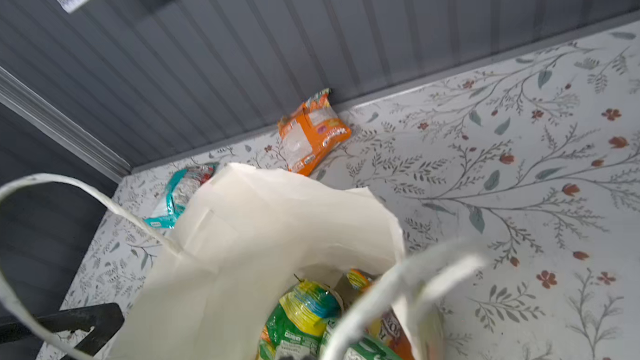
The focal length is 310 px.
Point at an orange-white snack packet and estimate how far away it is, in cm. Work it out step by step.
Location: (314, 130)
Edge pixels: (283, 155), (337, 116)
Apparent span = √((337 - 283)² + (155 - 116)²) = 67 px
Actual span ≈ 11.7 cm
Distance from the camera = focal length · actual span / apparent span = 310 · 11.7 / 67 = 54.1 cm
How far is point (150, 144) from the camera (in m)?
0.83
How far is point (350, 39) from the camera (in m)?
0.53
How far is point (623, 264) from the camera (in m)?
0.30
